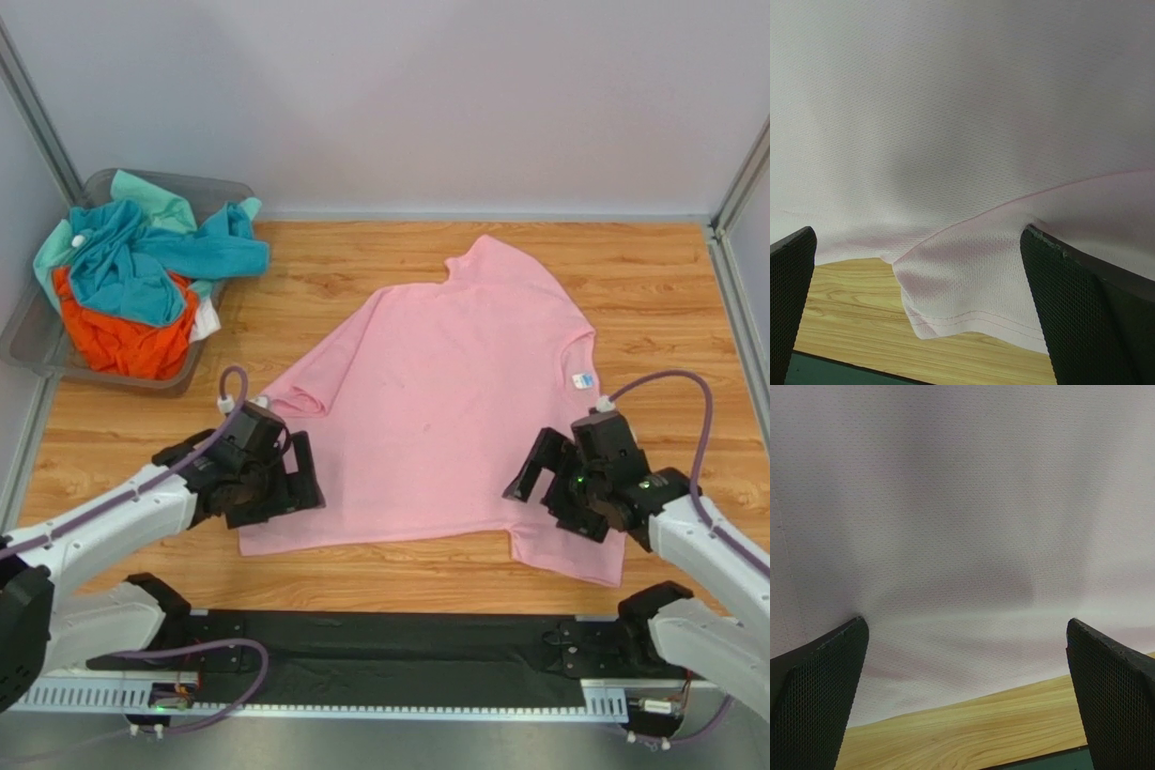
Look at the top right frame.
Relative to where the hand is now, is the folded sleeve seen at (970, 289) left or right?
right
